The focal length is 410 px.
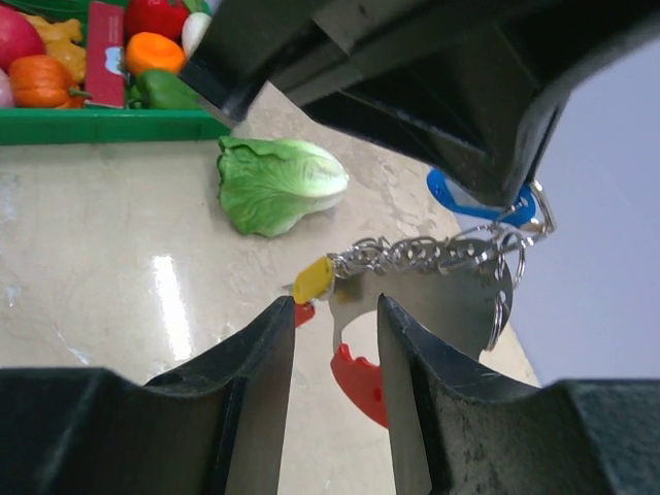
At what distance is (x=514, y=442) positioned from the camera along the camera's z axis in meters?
0.04

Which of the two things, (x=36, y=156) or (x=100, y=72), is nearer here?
(x=36, y=156)

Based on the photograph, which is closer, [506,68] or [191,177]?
[506,68]

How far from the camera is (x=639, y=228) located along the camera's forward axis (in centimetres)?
48.7

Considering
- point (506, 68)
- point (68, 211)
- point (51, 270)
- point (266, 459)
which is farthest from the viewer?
point (68, 211)

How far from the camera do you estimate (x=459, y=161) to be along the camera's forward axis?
0.395 ft

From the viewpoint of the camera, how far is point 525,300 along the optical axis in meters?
0.63

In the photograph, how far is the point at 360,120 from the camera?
0.11 metres

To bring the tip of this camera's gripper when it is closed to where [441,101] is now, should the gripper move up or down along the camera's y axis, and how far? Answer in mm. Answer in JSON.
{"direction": "up", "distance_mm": 54}

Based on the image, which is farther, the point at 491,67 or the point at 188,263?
the point at 188,263

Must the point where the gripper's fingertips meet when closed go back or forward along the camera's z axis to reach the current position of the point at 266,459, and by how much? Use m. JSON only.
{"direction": "back", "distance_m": 0.057}

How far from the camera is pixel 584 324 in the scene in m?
0.56

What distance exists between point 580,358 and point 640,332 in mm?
91

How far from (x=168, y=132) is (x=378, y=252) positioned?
1.495 ft

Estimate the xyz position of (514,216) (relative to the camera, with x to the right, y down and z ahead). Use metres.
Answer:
(0.060, -0.013, 0.139)

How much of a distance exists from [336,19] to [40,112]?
51.0 cm

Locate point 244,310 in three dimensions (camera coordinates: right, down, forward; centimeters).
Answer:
(-11.2, 6.9, 48.9)

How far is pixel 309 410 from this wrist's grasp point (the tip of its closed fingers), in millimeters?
356

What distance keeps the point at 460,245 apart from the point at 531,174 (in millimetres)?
39

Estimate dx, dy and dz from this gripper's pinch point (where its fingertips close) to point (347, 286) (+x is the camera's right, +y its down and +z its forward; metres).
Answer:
(0.006, -0.002, 0.053)

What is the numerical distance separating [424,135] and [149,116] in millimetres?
468

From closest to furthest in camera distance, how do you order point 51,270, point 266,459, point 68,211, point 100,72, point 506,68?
point 506,68, point 266,459, point 51,270, point 68,211, point 100,72

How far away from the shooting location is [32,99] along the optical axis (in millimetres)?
438

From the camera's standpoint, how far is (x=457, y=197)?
0.16 metres

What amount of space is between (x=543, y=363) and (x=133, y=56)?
73.4 centimetres

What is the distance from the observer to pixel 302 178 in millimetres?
515

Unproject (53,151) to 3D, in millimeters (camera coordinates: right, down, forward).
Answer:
(-344, -124, 484)
